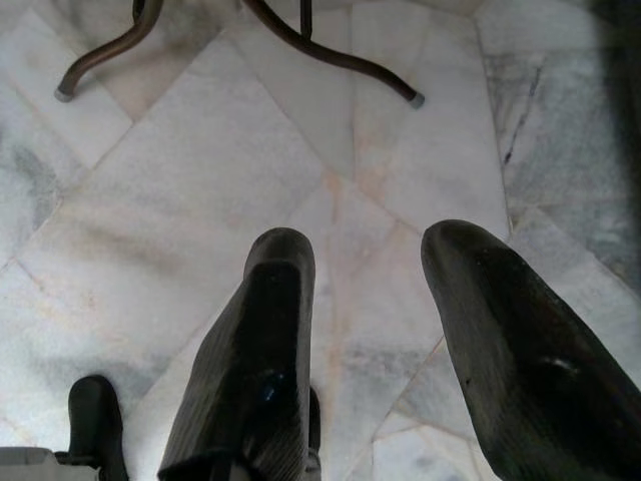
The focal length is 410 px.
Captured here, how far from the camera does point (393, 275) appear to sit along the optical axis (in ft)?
2.18

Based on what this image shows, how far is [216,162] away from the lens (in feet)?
2.27

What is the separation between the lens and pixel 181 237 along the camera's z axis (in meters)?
0.67

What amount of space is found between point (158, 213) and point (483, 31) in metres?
0.69

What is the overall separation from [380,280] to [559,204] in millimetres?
341

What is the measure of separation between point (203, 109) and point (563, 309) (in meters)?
0.73

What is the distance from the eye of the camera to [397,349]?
0.64 metres

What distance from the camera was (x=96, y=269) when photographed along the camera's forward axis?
65.6 cm

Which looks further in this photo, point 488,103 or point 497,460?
point 488,103

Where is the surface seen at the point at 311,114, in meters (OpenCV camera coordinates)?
(-0.017, -0.212, 0.711)

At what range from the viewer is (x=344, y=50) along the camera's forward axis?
740 millimetres

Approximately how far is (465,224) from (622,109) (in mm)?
868

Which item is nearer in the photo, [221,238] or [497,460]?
[497,460]

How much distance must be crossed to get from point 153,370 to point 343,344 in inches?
11.69

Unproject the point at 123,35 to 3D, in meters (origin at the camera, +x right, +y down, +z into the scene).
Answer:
(-0.286, -0.288, 0.582)

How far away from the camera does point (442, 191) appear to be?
0.69 meters

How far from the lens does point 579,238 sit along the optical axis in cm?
68.9

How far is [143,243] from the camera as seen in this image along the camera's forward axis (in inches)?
26.13

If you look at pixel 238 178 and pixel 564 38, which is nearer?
pixel 238 178

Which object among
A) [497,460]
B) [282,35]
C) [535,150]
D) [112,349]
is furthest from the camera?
[535,150]

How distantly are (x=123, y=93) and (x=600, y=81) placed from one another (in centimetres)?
87.7

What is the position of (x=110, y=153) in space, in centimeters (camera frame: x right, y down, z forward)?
(-36.1, -14.0, 69.1)

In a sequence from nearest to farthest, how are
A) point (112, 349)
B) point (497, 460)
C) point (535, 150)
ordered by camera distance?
1. point (497, 460)
2. point (112, 349)
3. point (535, 150)
